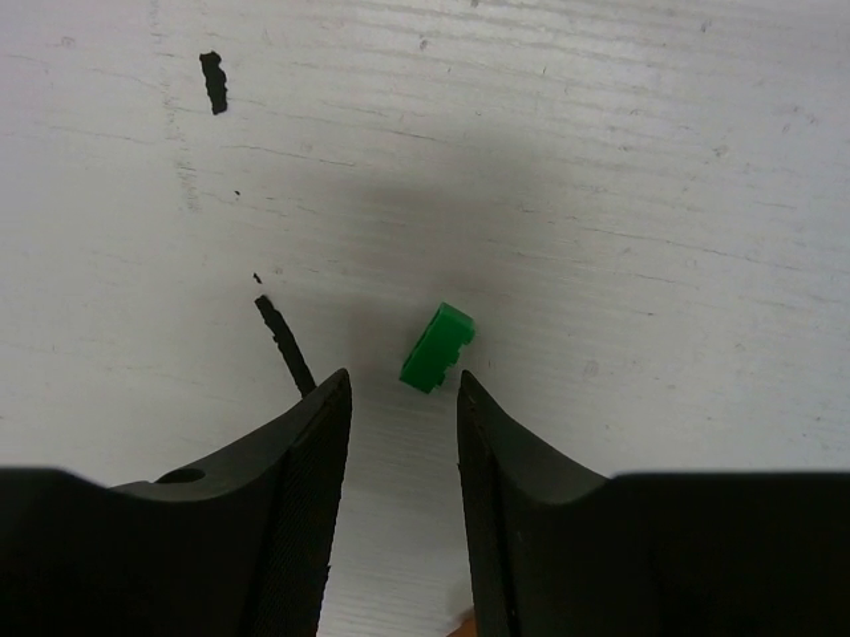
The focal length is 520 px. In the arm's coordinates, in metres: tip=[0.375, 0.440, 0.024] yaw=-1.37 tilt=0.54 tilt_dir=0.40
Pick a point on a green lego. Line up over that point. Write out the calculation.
Green lego: at (449, 331)
Spot straight below the gripper: (403, 384)
Gap right in the picture ≈ 0.013 m
Gap up in the picture ≈ 0.018 m
Picture right, in the arm's axes = (cos(yaw), sin(yaw)) = (cos(-1.37), sin(-1.37)) = (0.199, -0.980)
Picture up, in the arm's axes = (-sin(yaw), cos(yaw)) = (0.980, 0.199)
Move = gap right × picture right + gap up × picture up = 0.013 × (0.199, -0.980) + 0.018 × (0.980, 0.199) = (0.020, -0.009) m
Goal = tip + move = (0.375, 0.440) + (0.020, -0.009) = (0.395, 0.431) m
Length of the move = √(0.020² + (-0.009)²) = 0.022 m
Lined up before the move (within 0.02 m)? 0.022 ≥ 0.02, so no
